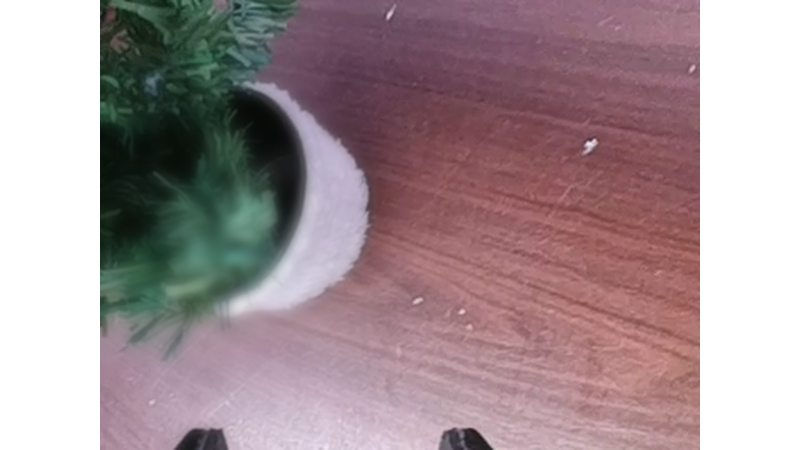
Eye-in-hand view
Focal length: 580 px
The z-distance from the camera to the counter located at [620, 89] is two hundred forty-one millimetres.
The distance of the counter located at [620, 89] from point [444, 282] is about one hundred eighteen millimetres.
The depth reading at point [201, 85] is one hundred fifty-three millimetres.
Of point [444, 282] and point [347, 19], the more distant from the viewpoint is point [347, 19].
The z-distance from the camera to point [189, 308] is one hundred seventeen millimetres.
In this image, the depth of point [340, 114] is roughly two hundred ninety-nine millimetres.
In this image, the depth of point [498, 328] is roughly two hundred forty-eight millimetres.
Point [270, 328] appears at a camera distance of two hundred ninety-four millimetres.
